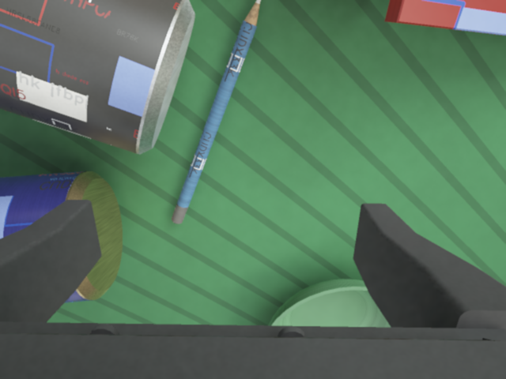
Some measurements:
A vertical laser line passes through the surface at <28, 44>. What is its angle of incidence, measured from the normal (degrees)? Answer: 4
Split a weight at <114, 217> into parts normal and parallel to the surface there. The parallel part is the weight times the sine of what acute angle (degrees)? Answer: 90
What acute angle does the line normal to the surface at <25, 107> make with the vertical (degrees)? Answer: 40
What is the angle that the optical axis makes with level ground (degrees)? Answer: 61
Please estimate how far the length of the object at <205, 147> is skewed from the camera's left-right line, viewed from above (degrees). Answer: 67
